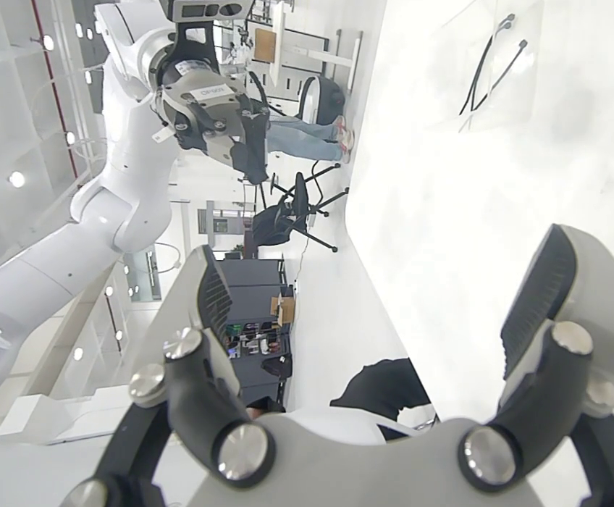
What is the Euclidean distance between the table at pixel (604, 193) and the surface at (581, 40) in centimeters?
roughly 10.4 cm

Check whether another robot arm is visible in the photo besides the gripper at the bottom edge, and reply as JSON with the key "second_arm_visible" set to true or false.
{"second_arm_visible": true}

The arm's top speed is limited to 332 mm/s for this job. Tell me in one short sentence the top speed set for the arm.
The arm's top speed is set to 332 mm/s.

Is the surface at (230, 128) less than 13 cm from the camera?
nope

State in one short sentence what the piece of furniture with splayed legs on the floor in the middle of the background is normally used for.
It is a chair, normally used for sitting on.

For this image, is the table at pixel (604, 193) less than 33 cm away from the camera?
yep

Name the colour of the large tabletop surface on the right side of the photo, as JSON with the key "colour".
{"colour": "white"}

